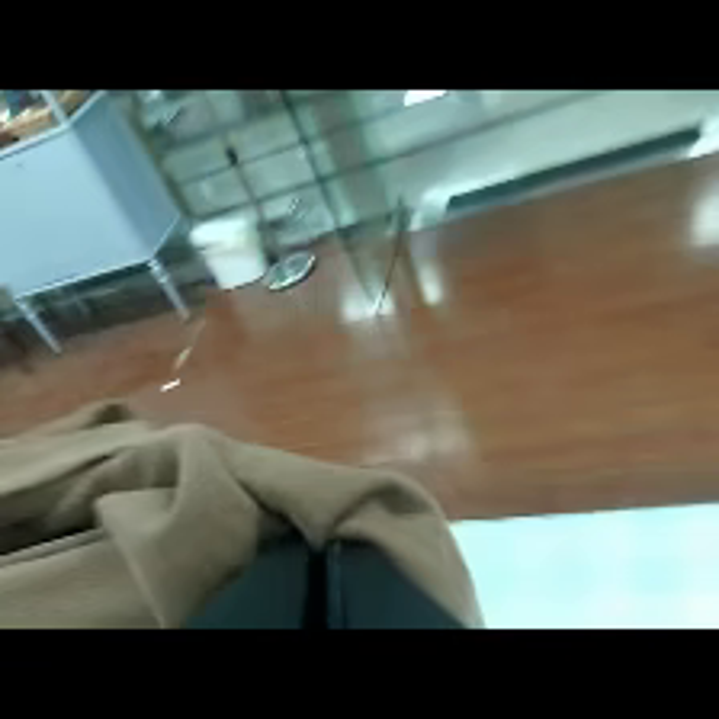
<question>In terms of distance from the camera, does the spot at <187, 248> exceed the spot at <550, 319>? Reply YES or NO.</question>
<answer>YES</answer>
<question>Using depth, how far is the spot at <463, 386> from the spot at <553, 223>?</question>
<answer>1.06 meters</answer>
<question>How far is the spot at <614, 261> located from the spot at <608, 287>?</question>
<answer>0.17 meters</answer>
